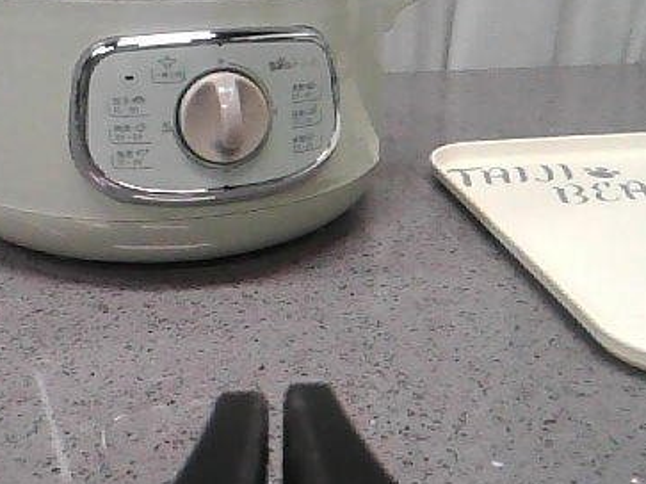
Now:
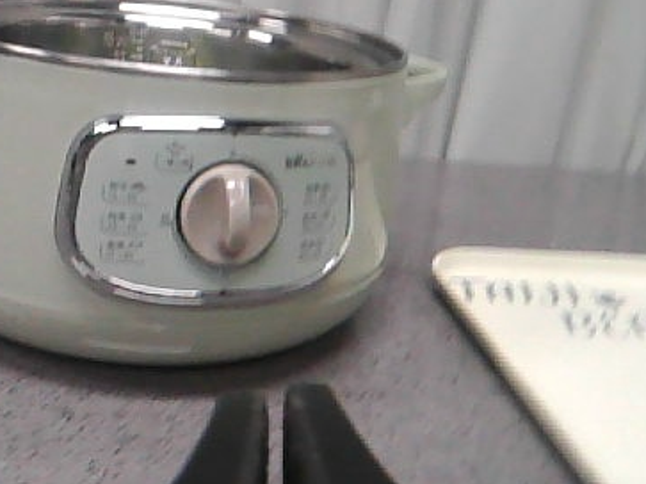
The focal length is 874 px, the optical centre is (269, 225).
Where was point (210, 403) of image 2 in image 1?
[230, 289]
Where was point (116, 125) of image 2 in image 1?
[113, 46]
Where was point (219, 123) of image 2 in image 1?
[206, 35]
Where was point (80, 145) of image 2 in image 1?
[83, 67]
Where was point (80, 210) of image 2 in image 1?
[90, 126]
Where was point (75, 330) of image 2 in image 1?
[101, 234]
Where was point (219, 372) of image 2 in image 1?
[235, 262]
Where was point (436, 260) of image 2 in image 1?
[434, 156]
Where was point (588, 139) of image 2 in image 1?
[586, 34]
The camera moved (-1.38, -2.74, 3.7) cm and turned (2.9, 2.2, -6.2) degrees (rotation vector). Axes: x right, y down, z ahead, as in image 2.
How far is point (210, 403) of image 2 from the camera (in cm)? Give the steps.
Match in image 1: (230, 289)
Lens distortion: small
With the camera's turn undone = (230, 289) rotated by (-2.9, -2.2, 6.2) degrees = (187, 327)
Disparity in y = 327 - 403 = -76 px
Pixels from centre = 327 - 225 = 102 px
Depth = (focal length * move down - pixels from centre * move ahead) / disparity = (874 * (-2.74) - 102 * 3.7) / (-76) = (-2394.76 - 377.4) / (-76) = -2772.16 / (-76) = 36.5 cm
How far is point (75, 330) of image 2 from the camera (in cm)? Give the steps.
Match in image 1: (101, 234)
Lens distortion: small
With the camera's turn undone = (101, 234) rotated by (-2.9, -2.2, 6.2) degrees = (63, 258)
Disparity in y = 258 - 330 = -72 px
Pixels from centre = 258 - 225 = 33 px
Depth = (focal length * move down - pixels from centre * move ahead) / disparity = (874 * (-2.74) - 33 * 3.7) / (-72) = (-2394.76 - 122.1) / (-72) = -2516.86 / (-72) = 35.0 cm
